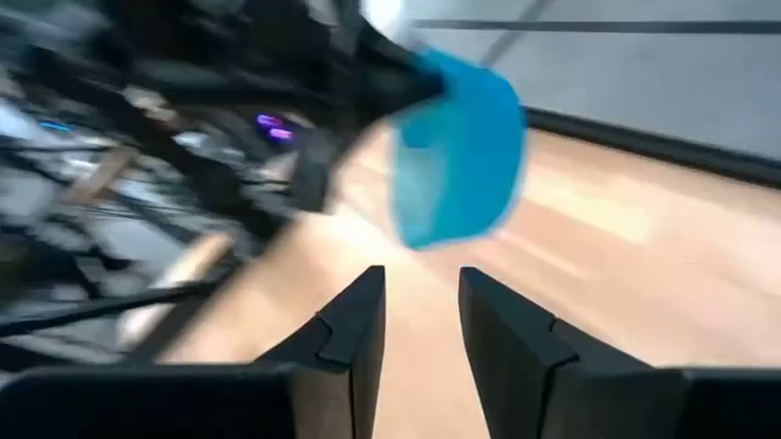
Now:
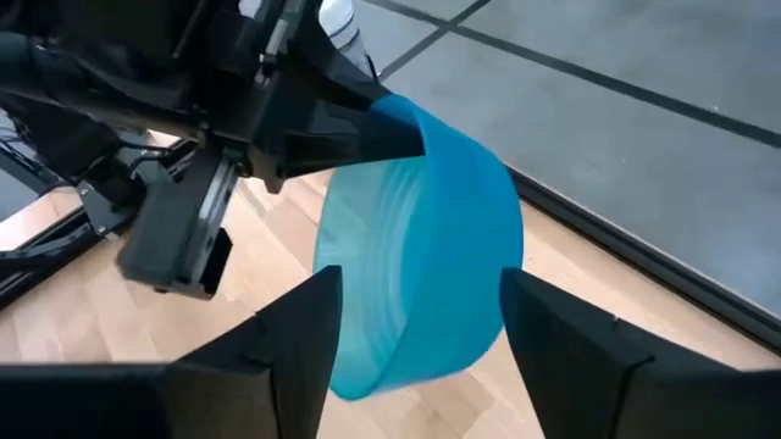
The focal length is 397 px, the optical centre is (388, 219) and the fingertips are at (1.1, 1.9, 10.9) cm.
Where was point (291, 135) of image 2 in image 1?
[364, 96]
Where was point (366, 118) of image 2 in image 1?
[409, 77]
